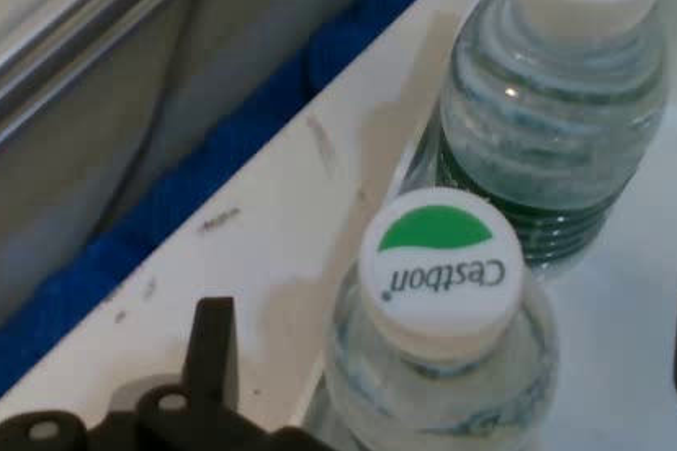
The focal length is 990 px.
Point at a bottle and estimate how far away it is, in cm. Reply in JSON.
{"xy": [442, 334], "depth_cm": 18.2}
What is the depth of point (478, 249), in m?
0.18
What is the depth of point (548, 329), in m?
0.22
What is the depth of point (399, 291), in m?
0.18
